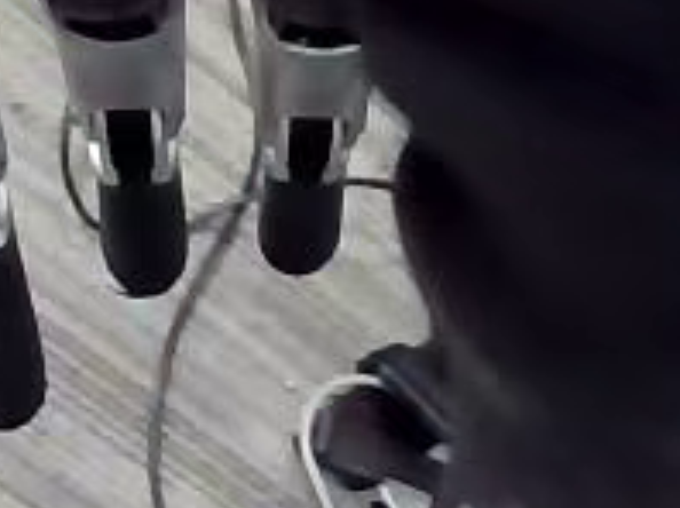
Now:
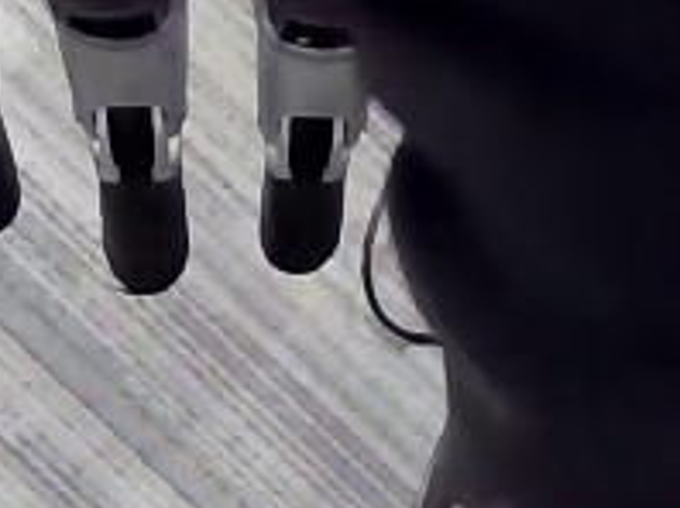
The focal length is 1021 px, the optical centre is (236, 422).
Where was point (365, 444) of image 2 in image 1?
[99, 352]
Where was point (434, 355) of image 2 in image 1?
hidden
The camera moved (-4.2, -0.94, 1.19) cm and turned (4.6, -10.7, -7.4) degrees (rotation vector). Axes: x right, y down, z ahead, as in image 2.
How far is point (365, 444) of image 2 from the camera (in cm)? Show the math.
In image 1: (99, 352)
Lens distortion: small
Without the rotation = (99, 352) rotated by (-4.6, 10.7, 7.4) degrees = (295, 430)
Parallax in x = 295 − 365 = -70 px
Pixels from centre = 295 − 236 = 59 px
Depth = (focal length × move right − pixels from centre × move ahead) ÷ parallax = (1021 × (-4.2) − 59 × 1.19) ÷ (-70) = (-4288.2 − 70.21) ÷ (-70) = -4358.41 ÷ (-70) = 62.3 cm
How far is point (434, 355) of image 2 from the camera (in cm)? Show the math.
In image 1: hidden, so can't triangulate
Depth by eye ≈ 64.4 cm
